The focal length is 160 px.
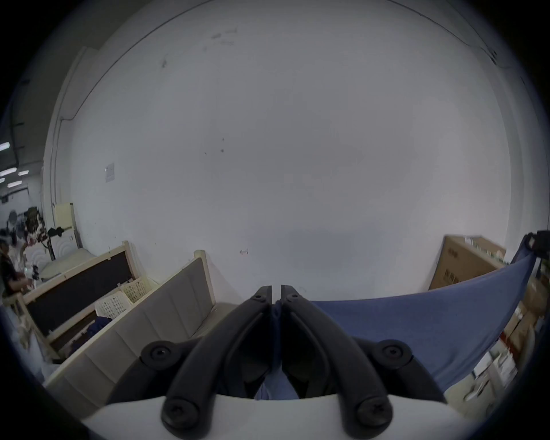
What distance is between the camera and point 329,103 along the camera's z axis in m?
0.62

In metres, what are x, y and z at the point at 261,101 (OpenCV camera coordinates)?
(-0.067, -0.598, 0.673)

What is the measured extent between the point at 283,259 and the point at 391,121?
0.92 meters

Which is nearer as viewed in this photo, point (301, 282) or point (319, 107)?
point (319, 107)

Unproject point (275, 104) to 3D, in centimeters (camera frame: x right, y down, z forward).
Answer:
(0.2, -57.0, 66.6)

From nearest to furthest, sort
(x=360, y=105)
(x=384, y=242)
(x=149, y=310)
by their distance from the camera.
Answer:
(x=149, y=310) → (x=360, y=105) → (x=384, y=242)

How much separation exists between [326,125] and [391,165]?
0.37 m

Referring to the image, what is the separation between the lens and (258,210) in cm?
81.2

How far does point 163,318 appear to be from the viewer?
51.9 cm

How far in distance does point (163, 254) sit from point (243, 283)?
653 mm

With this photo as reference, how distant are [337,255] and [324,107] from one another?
0.74m

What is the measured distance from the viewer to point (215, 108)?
0.73 m

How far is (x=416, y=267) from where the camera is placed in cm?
72.3

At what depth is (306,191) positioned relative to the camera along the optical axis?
748 millimetres

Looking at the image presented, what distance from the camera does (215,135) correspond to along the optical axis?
0.76 meters

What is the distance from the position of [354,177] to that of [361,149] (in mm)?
141

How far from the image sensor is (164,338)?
0.48m

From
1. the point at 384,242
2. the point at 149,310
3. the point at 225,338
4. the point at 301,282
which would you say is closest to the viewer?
the point at 225,338

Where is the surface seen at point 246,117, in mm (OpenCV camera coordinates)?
(-145, -521, 710)

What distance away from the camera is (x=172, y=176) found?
866 millimetres

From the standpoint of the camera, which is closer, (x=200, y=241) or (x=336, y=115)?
(x=336, y=115)

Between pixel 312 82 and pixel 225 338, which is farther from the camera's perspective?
pixel 312 82

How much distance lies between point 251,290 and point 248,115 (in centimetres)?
99.4
